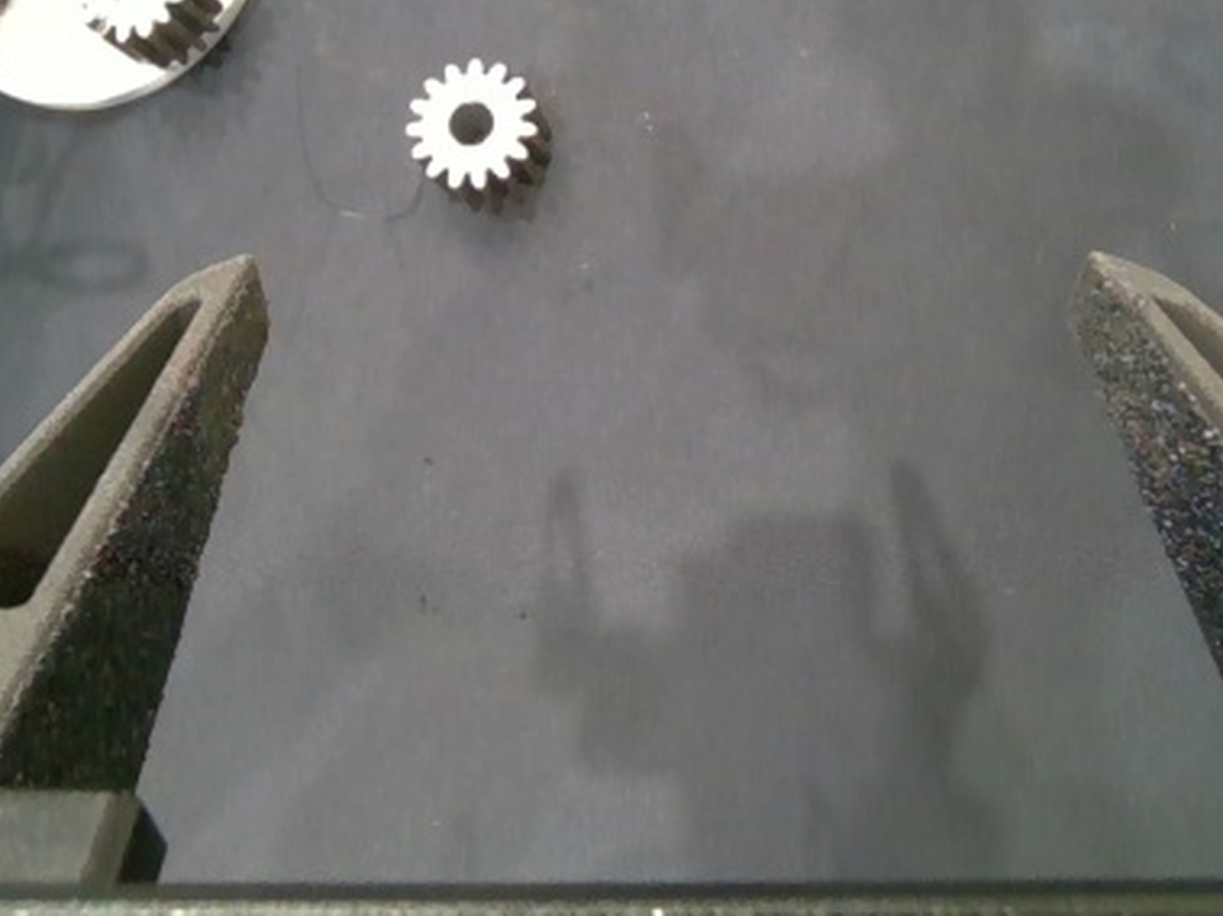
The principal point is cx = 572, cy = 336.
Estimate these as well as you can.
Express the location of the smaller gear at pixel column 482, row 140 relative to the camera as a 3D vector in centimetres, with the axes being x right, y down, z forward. (-2.9, -6.3, 33.7)
